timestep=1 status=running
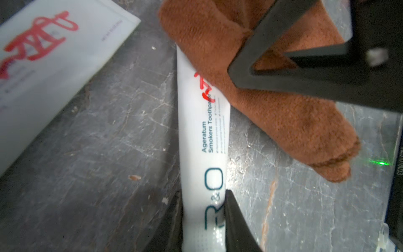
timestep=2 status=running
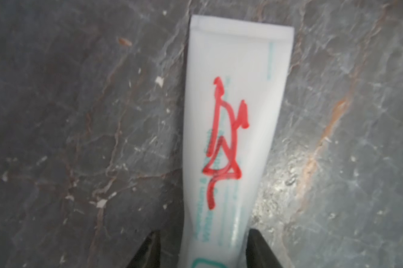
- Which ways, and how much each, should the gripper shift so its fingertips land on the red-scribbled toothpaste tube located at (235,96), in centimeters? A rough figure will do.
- The red-scribbled toothpaste tube located at (235,96) is 1 centimeter to the right, 6 centimeters up and 2 centimeters forward.
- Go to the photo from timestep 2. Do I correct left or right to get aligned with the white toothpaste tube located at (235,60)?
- Right for the white toothpaste tube located at (235,60).
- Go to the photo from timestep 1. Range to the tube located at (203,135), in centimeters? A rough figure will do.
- Somewhere near 9 centimeters.
